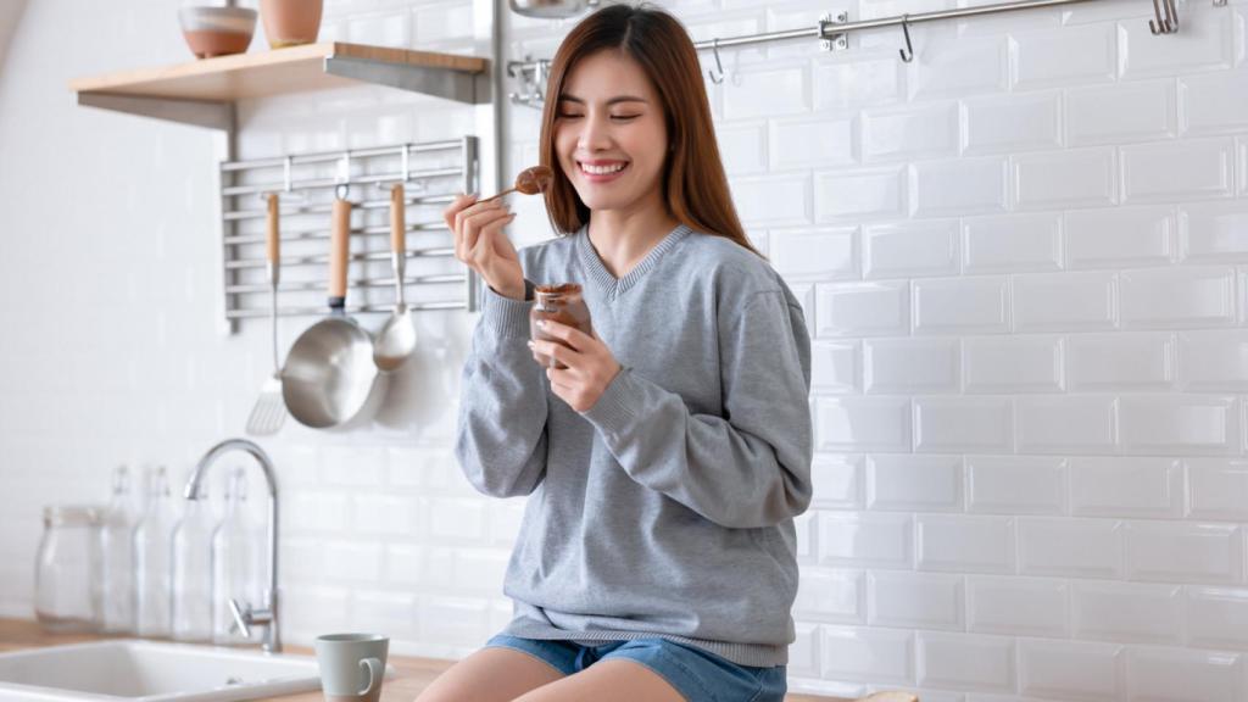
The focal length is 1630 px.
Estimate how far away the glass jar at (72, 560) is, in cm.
294.3
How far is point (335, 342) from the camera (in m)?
2.678
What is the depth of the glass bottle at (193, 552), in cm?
288.5
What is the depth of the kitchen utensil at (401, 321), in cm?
263.1
